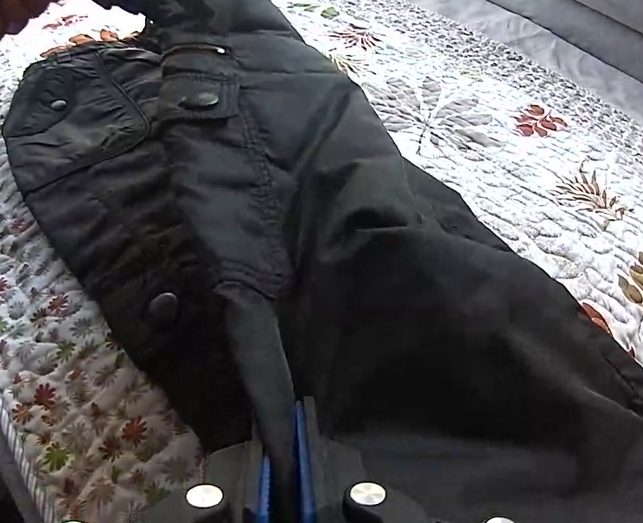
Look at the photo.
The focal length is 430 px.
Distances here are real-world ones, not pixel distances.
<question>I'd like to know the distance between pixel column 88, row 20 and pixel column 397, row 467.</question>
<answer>28.4 inches</answer>
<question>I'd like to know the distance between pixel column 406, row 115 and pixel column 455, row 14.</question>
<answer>20.2 inches</answer>
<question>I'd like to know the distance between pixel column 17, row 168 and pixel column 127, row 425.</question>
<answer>9.1 inches</answer>
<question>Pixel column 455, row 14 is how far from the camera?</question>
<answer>29.5 inches</answer>
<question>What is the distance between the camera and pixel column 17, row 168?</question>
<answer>10.8 inches</answer>
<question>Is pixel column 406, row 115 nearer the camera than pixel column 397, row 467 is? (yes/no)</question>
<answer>no</answer>
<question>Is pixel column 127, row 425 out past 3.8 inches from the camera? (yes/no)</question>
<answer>yes</answer>
